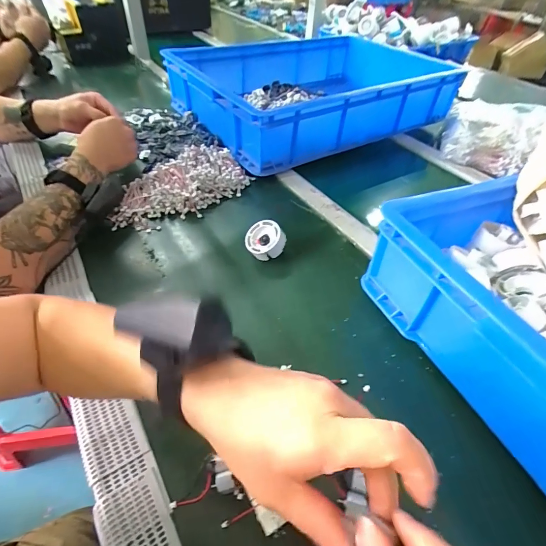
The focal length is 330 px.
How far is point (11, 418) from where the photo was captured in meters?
1.06

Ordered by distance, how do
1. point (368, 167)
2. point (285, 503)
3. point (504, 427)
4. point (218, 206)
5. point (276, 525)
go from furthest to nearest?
point (368, 167)
point (218, 206)
point (504, 427)
point (276, 525)
point (285, 503)

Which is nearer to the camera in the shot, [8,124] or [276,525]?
[276,525]

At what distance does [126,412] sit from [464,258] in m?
0.40

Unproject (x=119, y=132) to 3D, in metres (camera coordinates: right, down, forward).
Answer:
(-0.261, -0.238, 0.566)

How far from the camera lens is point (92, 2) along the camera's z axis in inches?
41.71

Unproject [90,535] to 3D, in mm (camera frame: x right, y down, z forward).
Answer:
(-214, 308, 391)

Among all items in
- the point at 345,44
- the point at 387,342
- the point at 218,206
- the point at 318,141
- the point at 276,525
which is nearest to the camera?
the point at 276,525

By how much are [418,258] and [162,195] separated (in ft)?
1.35

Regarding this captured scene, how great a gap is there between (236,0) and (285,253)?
1.95 m

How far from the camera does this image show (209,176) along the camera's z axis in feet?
1.88

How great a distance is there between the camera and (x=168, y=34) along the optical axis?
146.7cm

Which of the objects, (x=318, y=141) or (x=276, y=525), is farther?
(x=318, y=141)

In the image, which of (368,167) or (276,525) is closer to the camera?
(276,525)

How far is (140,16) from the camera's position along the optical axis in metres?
1.12

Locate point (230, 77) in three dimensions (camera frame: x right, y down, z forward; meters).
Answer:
(-0.112, -0.515, 0.880)

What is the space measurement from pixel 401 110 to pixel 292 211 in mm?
395

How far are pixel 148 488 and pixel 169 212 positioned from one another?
39.7 cm

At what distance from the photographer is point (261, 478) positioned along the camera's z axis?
0.16 meters

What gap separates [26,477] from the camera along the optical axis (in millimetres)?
923

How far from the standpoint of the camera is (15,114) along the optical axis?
648 mm

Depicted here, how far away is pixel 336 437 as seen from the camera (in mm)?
149

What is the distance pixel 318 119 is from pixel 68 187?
422mm
